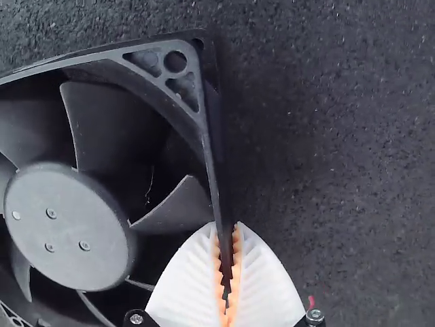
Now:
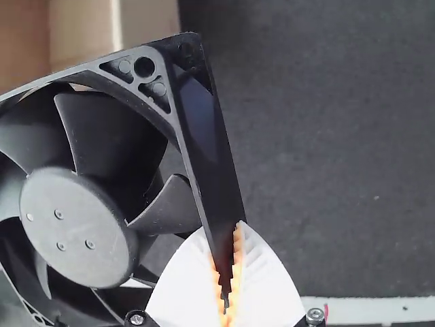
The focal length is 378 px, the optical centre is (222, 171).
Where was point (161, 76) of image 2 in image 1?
moved
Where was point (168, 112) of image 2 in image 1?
moved
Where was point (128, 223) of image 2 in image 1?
moved
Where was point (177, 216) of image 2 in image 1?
moved
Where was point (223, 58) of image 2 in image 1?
out of view
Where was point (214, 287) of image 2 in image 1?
moved
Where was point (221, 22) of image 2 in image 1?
out of view
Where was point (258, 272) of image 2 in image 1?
moved
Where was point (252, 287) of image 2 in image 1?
moved
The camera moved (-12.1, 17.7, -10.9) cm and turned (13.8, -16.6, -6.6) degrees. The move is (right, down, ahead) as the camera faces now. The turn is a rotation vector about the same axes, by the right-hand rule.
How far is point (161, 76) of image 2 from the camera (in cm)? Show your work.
In image 1: it moved, so can't triangulate
Estimated depth ≈ 10.3 cm
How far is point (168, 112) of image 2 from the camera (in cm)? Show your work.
In image 1: it moved, so can't triangulate
Estimated depth ≈ 10.7 cm
